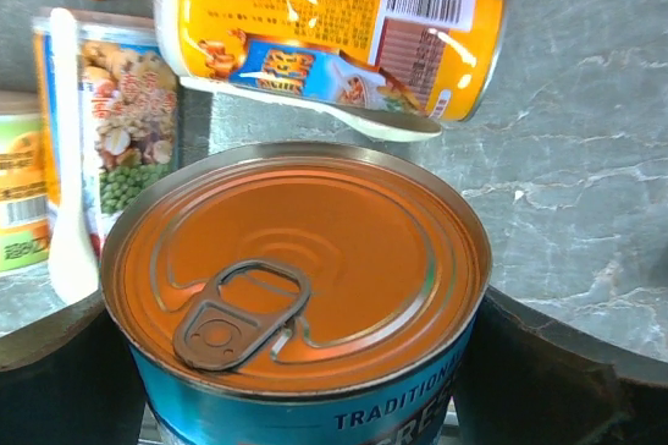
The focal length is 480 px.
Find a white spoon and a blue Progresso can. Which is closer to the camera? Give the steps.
White spoon: pixel (71, 254), depth: about 22.2 cm
Blue Progresso can: pixel (294, 285), depth: about 9.5 cm
Comparison: 9.5 < 22.2
Closer: blue Progresso can
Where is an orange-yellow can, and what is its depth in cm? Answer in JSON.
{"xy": [270, 16], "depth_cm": 19.6}
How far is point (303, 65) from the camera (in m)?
0.206
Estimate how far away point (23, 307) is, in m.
0.327
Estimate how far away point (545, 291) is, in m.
0.286
